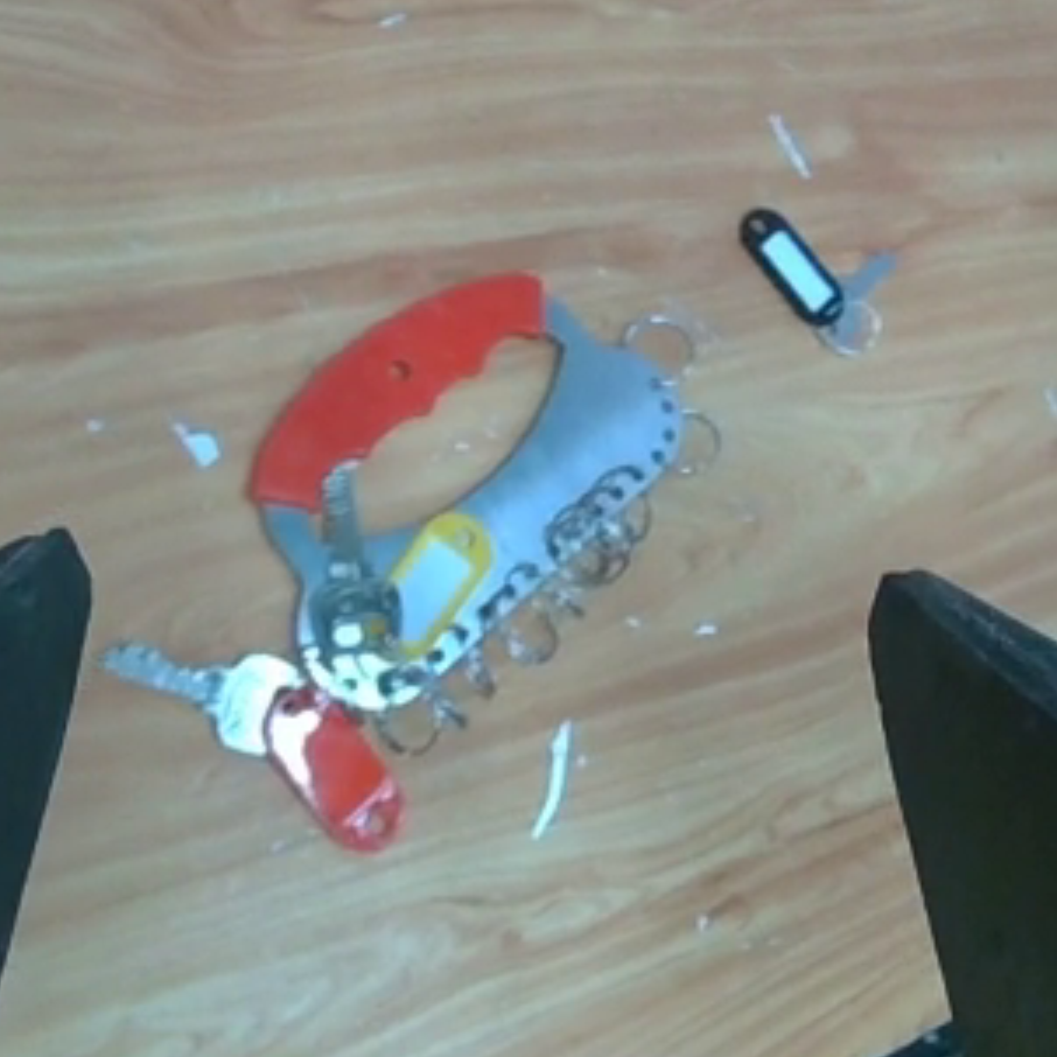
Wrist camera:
<question>Tell me which way the red-headed key should move sideways to be centred in the frame.
Options: right | left</question>
<answer>right</answer>
<question>Is the width of the red-headed key over 0.4 in?
Options: No | Yes</question>
<answer>Yes</answer>
